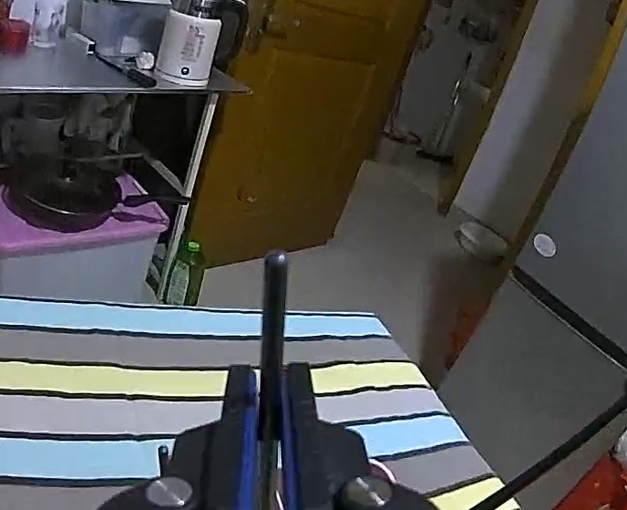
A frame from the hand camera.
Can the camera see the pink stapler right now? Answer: no
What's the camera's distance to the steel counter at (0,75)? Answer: 104cm
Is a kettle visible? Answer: yes
